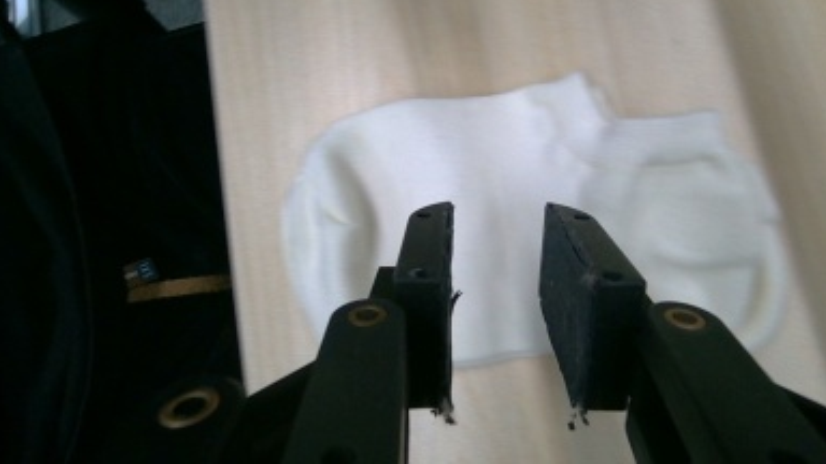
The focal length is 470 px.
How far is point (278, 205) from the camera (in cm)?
17.2
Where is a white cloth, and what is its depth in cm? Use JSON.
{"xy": [513, 151], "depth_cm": 16.1}
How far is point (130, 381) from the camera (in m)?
0.26
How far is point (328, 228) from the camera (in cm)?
16.7
